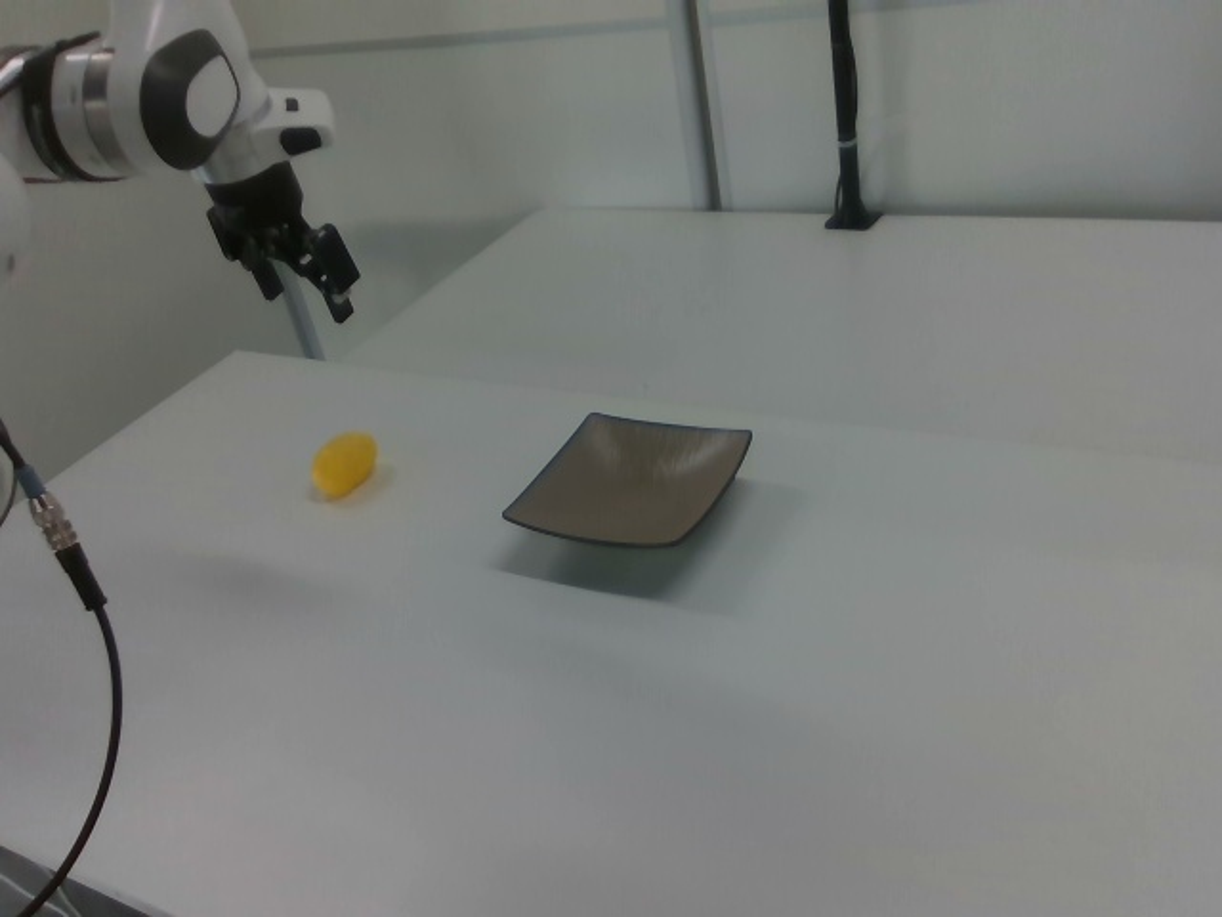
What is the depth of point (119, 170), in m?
0.869
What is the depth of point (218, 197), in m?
1.001
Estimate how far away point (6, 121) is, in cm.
84.2
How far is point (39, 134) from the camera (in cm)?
85.0
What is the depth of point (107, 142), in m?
0.844
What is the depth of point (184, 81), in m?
0.842
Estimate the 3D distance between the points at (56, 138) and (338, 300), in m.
0.292
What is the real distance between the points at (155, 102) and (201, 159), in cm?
5.8
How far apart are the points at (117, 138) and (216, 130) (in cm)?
7.2
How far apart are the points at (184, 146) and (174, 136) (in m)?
0.011
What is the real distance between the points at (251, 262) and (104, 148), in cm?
25.3
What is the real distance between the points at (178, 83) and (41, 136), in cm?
11.2
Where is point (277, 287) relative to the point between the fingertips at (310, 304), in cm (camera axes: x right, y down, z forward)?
-3.7, -1.9, 1.7
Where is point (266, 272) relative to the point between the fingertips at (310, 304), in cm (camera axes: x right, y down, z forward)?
-4.3, -3.1, -0.1
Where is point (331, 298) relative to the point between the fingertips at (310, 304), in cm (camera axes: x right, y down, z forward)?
3.2, 0.1, -4.7
